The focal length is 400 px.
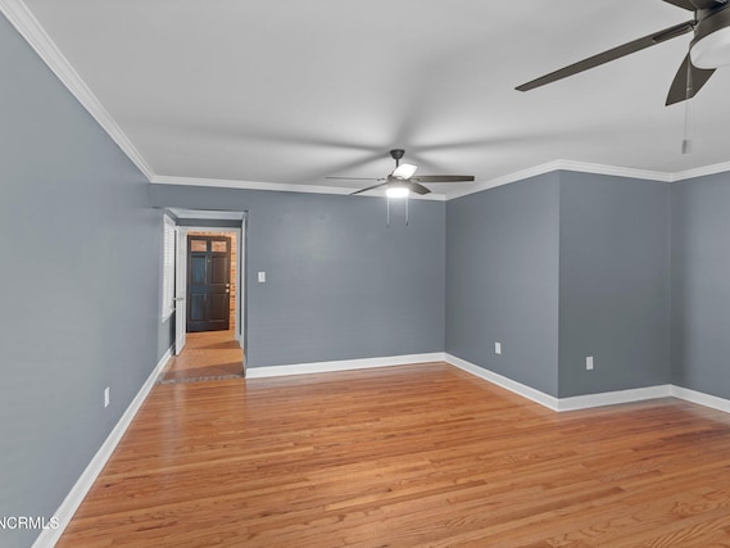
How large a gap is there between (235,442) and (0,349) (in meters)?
1.88

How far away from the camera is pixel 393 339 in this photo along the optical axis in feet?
17.3

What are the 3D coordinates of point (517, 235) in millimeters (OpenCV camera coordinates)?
(1618, -410, 4281)

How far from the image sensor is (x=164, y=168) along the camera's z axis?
402cm

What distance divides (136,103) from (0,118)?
44.0 inches

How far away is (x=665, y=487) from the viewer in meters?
2.47

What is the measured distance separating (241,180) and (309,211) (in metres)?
0.87

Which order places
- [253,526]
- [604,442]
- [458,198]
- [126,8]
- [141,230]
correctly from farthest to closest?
[458,198]
[141,230]
[604,442]
[253,526]
[126,8]

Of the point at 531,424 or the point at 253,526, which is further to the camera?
the point at 531,424

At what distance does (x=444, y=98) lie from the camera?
7.79ft

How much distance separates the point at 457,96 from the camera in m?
2.36

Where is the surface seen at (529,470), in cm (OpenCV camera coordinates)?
(107, 129, 264)

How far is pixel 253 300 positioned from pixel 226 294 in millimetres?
3606

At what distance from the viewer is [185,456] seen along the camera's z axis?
2.76 m

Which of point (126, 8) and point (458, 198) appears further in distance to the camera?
point (458, 198)

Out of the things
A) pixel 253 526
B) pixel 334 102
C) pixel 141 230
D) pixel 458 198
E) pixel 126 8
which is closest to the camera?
pixel 126 8

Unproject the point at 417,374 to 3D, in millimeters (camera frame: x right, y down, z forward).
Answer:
(641, 1227, 4911)

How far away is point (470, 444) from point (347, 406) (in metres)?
1.23

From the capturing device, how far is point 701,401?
3975 mm

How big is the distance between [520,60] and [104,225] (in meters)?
2.69

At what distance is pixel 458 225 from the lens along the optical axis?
17.3 feet

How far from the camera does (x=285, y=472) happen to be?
2.56m

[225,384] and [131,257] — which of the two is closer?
[131,257]
